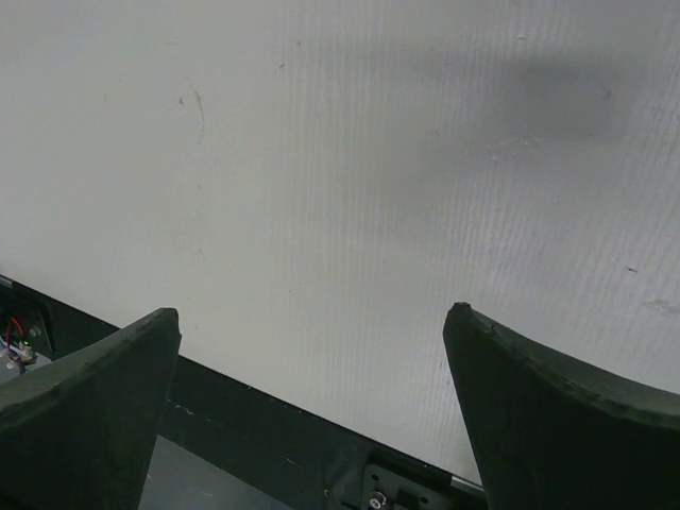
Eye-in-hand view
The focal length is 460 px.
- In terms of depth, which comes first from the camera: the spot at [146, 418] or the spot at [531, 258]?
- the spot at [146, 418]
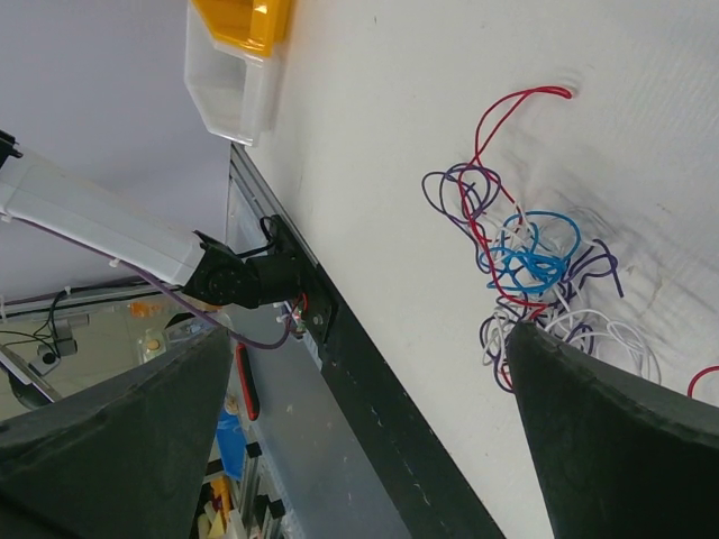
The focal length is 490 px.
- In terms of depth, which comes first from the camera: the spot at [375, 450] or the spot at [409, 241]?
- the spot at [409, 241]
